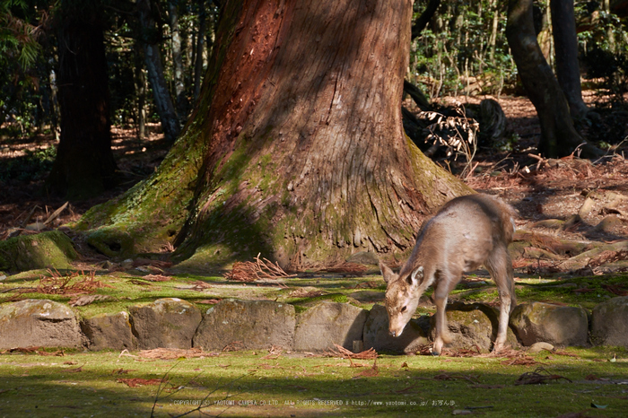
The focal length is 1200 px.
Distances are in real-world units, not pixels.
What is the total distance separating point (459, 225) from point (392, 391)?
334 centimetres

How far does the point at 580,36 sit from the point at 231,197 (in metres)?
48.5

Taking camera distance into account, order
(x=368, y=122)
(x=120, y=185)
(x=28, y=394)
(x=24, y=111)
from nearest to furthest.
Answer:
(x=28, y=394) < (x=368, y=122) < (x=120, y=185) < (x=24, y=111)

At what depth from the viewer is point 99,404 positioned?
5.75m

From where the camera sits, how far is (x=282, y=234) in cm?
1548

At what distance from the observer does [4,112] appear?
1875 inches

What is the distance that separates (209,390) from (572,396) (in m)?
1.98

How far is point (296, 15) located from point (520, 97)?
45.4 m

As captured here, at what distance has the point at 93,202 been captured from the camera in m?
30.1

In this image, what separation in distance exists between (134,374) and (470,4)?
6660 cm

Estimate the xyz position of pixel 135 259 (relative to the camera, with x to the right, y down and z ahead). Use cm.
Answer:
(-232, 66, 1556)

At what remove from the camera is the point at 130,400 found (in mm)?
6016

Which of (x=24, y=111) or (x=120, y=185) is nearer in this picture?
(x=120, y=185)

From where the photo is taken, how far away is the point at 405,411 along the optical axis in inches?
228

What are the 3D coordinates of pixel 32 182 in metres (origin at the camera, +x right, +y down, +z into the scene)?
(-9.44, -0.89, 40.28)

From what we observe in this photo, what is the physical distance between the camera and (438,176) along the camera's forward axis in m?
18.2

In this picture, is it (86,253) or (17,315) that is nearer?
(17,315)

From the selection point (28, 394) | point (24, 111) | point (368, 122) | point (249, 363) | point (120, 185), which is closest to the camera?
point (28, 394)

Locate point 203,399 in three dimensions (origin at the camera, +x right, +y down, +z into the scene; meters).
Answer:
(-0.57, 0.98, 6.16)

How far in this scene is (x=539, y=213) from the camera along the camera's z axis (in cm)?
2216

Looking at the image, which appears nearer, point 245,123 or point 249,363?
point 249,363

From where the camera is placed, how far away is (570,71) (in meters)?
36.2

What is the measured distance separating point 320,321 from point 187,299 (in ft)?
4.08
